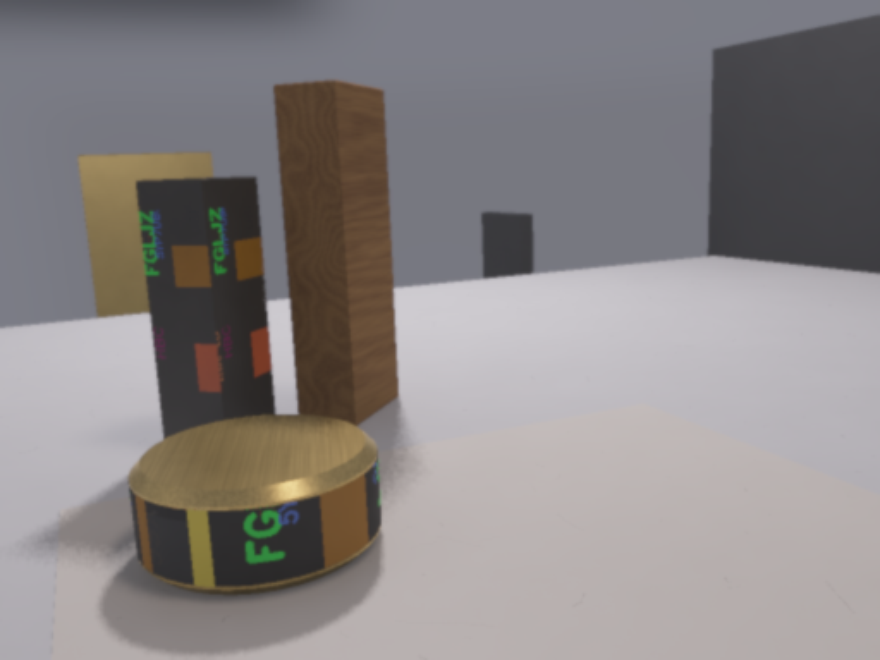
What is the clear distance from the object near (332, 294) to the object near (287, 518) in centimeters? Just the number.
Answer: 9
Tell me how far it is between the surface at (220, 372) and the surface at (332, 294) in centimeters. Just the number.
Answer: 7
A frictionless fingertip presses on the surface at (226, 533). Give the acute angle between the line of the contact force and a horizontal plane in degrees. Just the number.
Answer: 0
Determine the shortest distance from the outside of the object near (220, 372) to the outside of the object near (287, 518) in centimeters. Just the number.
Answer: 6
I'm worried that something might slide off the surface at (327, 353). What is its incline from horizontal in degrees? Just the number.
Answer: 90
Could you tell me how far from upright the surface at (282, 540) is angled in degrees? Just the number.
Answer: 0
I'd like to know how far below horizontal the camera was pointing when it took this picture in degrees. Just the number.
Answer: 11
